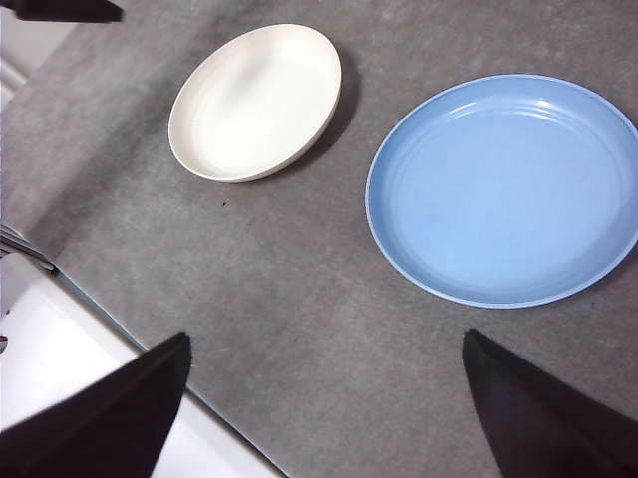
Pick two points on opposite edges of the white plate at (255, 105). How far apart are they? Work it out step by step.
Real span: about 19.9 cm
Edges: (190, 170), (324, 36)
Span in pixels = sqrt((324 - 190)^2 + (170 - 36)^2) = 190 px
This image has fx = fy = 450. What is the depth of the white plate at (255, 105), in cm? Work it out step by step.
Distance from the camera = focal length * real span / span in pixels = 450 * 19.9 / 190 = 47.1 cm
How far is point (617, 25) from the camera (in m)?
0.385
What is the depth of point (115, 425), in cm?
8.6
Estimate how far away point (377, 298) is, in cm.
35.7
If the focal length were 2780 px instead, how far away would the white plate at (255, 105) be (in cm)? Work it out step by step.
Distance from the camera = focal length * real span / span in pixels = 2780 * 19.9 / 190 = 291.2 cm
